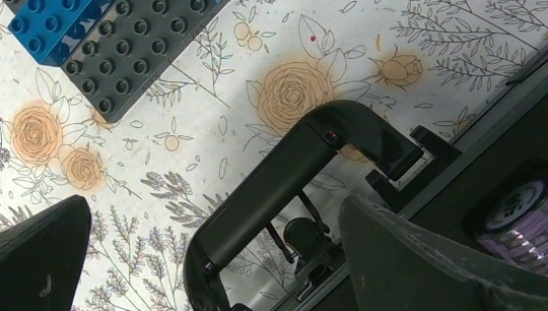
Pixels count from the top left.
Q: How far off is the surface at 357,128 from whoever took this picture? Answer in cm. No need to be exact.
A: 21
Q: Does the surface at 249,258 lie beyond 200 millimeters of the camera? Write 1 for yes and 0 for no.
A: 1
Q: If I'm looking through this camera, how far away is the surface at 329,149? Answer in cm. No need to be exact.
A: 22
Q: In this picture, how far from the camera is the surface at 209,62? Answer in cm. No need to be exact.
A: 25
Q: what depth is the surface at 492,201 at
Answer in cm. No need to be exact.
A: 19
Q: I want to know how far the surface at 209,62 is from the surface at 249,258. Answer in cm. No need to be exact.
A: 12
